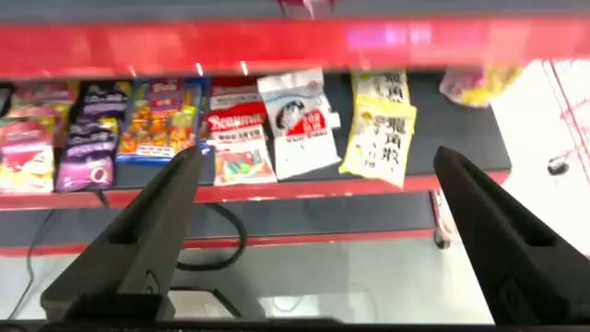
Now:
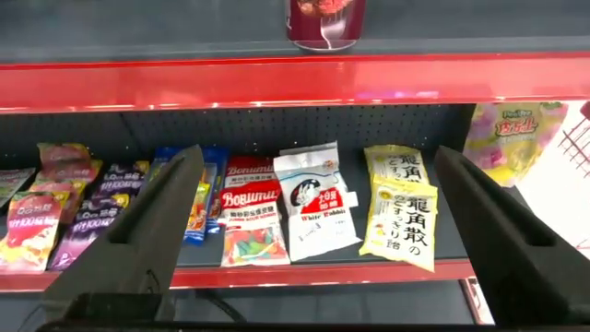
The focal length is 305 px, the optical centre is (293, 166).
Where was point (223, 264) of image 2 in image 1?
[216, 183]
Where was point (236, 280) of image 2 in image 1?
[229, 196]
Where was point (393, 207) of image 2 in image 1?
[372, 128]
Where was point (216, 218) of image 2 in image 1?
[205, 140]
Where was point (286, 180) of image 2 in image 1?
[270, 102]
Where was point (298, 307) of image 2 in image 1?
[285, 208]
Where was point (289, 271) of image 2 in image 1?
[277, 187]
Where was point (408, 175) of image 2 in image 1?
[391, 94]
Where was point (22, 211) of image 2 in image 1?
[12, 137]
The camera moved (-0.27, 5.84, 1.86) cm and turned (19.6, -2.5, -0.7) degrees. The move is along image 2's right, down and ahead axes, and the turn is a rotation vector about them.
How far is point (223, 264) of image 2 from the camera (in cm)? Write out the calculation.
In image 1: (216, 183)
Lens distortion: small
Without the rotation = (216, 183) rotated by (-19.6, 2.5, 0.7) degrees = (224, 292)
Parallax in y = 292 − 264 = 28 px
Pixels from centre = 292 − 166 = 126 px
Depth = (focal length × move down − pixels from centre × move ahead) / parallax = (305 × 5.84 − 126 × 1.86) / 28 = (1781.2 − 234.36) / 28 = 1546.84 / 28 = 55.2 cm
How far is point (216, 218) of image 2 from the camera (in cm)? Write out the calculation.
In image 1: (205, 140)
Lens distortion: small
Without the rotation = (205, 140) rotated by (-19.6, 2.5, 0.7) degrees = (217, 245)
Parallax in y = 245 − 218 = 27 px
Pixels from centre = 245 − 166 = 79 px
Depth = (focal length × move down − pixels from centre × move ahead) / parallax = (305 × 5.84 − 79 × 1.86) / 27 = (1781.2 − 146.94) / 27 = 1634.26 / 27 = 60.5 cm
